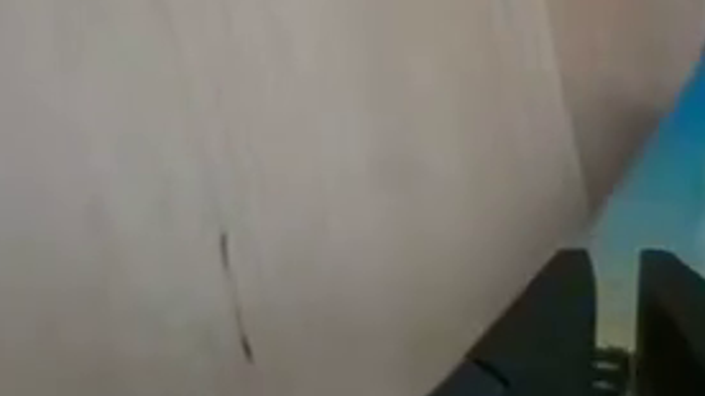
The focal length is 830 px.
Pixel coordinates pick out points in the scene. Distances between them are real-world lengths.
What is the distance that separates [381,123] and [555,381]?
9.0cm

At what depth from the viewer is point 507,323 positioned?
3.26 inches

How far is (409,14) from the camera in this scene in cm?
15.9

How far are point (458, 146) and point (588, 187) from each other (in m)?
0.03

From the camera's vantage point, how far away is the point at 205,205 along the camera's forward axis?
0.463 feet

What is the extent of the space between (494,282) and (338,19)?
0.06 m

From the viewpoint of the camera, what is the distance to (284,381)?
14.1 centimetres

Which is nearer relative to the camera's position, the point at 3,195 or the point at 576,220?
the point at 3,195

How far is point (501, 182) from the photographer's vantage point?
160mm

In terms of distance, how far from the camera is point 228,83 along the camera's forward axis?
0.476ft

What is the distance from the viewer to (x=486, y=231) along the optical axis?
158mm

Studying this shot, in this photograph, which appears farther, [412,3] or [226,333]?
[412,3]

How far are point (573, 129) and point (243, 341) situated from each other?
3.09 inches

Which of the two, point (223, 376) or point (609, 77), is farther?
point (609, 77)

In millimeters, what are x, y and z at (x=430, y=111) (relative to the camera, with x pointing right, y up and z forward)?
(15, 17, 157)

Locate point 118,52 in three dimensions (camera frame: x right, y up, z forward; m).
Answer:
(-0.036, 0.023, 0.140)

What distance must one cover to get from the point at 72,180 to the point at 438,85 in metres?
0.07

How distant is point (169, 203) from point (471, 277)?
55mm

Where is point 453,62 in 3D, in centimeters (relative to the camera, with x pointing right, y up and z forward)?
(2.0, 2.7, 16.0)

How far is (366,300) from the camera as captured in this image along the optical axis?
0.15 meters

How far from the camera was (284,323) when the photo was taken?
14.2 cm
